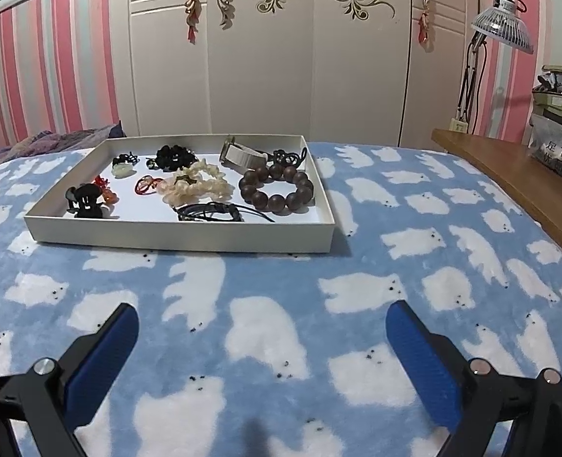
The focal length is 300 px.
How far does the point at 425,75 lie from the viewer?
1.047 metres

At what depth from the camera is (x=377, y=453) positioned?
0.435ft

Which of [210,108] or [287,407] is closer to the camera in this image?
[287,407]

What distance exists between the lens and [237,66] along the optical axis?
1.005 metres

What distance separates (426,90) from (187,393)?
1.339m

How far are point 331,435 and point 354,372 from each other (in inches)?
1.87

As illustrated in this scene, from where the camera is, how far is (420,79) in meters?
1.058

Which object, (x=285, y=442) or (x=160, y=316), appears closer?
(x=285, y=442)

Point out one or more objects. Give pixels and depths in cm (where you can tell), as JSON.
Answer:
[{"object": "wooden shelf", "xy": [554, 197]}, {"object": "white wardrobe", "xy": [260, 40], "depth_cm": 95.6}, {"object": "black cord", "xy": [127, 159]}, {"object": "white tray", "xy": [182, 236], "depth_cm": 25.9}]

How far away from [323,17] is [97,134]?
3.912 feet

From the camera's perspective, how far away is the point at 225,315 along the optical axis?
216mm

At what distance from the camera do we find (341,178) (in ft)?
1.334

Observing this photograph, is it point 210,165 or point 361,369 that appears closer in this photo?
point 361,369

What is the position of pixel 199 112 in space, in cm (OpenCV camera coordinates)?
(-31.9, -45.8, 109.4)

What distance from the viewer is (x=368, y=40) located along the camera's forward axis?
97.2cm

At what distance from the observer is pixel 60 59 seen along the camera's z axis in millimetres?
1298

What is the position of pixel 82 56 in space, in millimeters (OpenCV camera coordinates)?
(-1206, -1051, 1322)

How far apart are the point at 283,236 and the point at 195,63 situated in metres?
1.004
